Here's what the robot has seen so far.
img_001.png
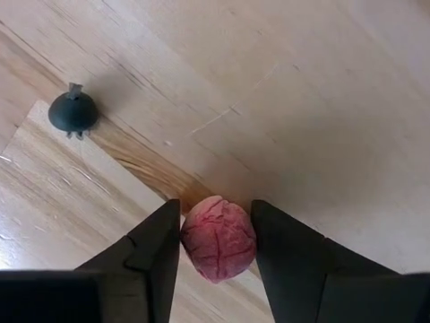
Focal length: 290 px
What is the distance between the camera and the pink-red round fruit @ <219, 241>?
92 millimetres
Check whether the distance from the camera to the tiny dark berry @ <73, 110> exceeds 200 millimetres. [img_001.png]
Nope
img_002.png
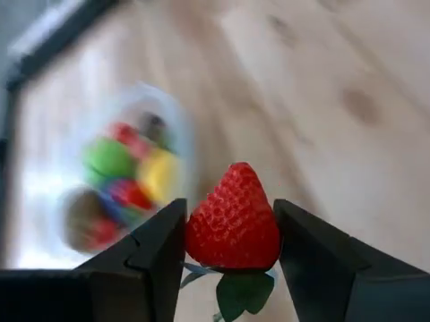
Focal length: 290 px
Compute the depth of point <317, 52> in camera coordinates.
259 millimetres
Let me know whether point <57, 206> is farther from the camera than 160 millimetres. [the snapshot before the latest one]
Nope
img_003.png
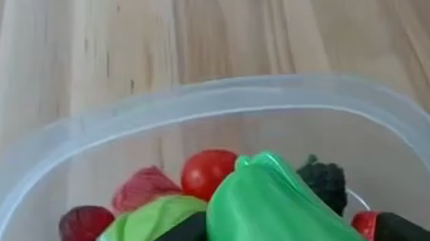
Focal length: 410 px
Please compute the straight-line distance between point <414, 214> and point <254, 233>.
107 millimetres
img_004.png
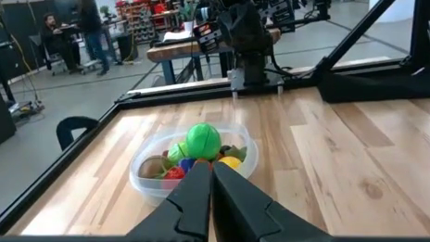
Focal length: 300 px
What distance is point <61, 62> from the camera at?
5057 millimetres
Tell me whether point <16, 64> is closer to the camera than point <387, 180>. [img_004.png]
Nope
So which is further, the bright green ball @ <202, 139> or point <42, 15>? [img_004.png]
Point <42, 15>
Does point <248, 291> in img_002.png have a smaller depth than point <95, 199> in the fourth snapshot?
Yep
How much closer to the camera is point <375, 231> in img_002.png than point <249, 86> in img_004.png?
551 millimetres
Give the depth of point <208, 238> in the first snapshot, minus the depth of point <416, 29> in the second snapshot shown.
-132 millimetres
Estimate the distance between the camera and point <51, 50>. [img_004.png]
4404 millimetres
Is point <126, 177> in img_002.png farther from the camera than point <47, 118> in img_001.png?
Yep
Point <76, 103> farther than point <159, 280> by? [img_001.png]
26 millimetres
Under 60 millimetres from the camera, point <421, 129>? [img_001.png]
Nope
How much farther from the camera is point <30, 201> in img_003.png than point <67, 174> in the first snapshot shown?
84 millimetres
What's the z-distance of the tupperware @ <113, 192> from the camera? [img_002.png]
253 millimetres
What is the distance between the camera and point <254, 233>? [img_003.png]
78 millimetres
